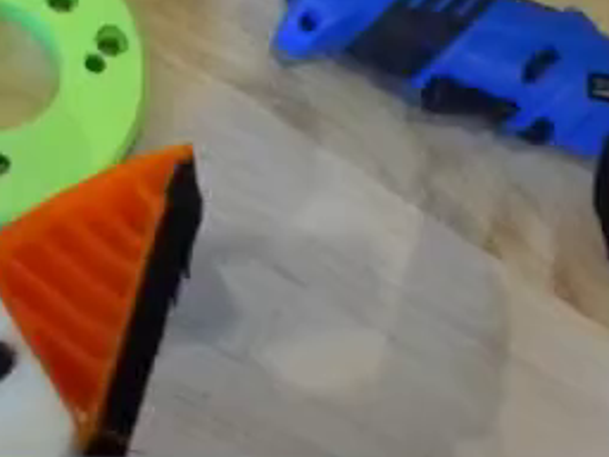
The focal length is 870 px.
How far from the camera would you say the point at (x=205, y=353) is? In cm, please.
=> 28.7cm
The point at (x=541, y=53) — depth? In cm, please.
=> 28.0cm
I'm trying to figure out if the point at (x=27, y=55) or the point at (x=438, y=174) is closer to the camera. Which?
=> the point at (x=27, y=55)
